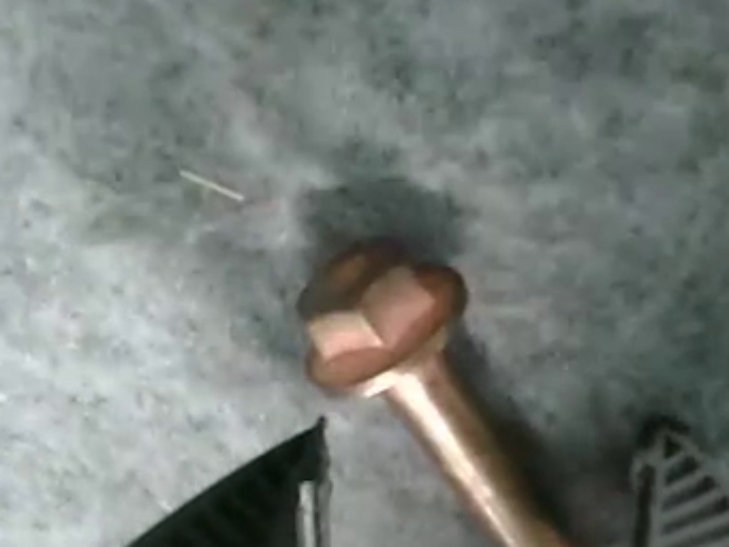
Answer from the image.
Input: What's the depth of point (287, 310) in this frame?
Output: Around 0.112m.
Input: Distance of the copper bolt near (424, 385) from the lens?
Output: Around 0.105m.
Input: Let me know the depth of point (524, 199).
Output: Around 0.093m.
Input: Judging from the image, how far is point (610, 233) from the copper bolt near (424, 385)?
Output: Around 0.027m.
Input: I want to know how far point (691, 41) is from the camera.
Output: Around 0.081m.
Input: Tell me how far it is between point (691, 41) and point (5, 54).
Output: Around 0.071m.
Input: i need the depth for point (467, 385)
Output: Around 0.109m.
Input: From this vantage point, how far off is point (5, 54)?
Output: Around 0.106m.
